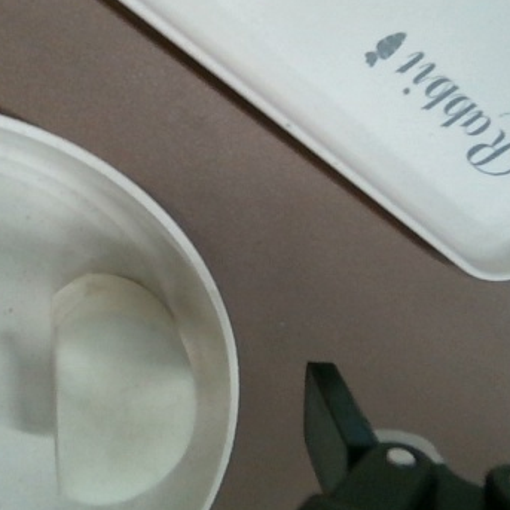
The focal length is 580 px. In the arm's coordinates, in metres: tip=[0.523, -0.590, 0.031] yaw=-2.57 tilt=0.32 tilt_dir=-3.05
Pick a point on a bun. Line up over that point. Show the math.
Bun: at (118, 406)
Going straight down, the gripper lands at: (137, 396)
Gap right in the image ≈ -0.006 m
Gap up in the image ≈ 0.003 m
Image right, in the arm's axes = (cos(yaw), sin(yaw)) = (cos(-2.57), sin(-2.57)) = (-0.841, -0.541)
Image up, in the arm's axes = (-sin(yaw), cos(yaw)) = (0.541, -0.841)
Move = gap right × image right + gap up × image up = -0.006 × (-0.841, -0.541) + 0.003 × (0.541, -0.841) = (0.007, 0.001) m
New position = tip + move = (0.523, -0.590) + (0.007, 0.001) = (0.530, -0.589) m
Distance to move = √(0.007² + 0.001²) = 0.007 m
Already lined up (within 0.02 m)? 0.007 < 0.02, so yes
